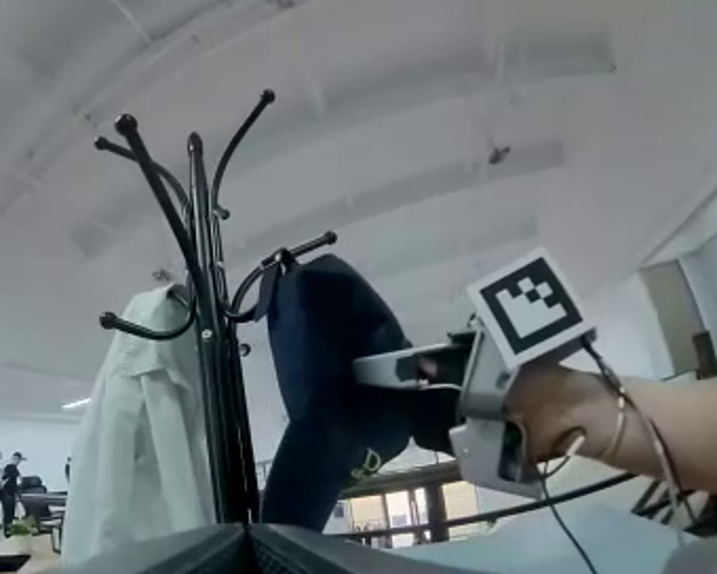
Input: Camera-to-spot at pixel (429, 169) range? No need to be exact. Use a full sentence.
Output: Measured from the camera, the spot at pixel (429, 169) is 361 cm away.
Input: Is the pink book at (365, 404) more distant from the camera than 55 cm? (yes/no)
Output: I'd need a view that shows the pink book, and this one doesn't.
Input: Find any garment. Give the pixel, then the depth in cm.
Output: (321, 374), 27 cm
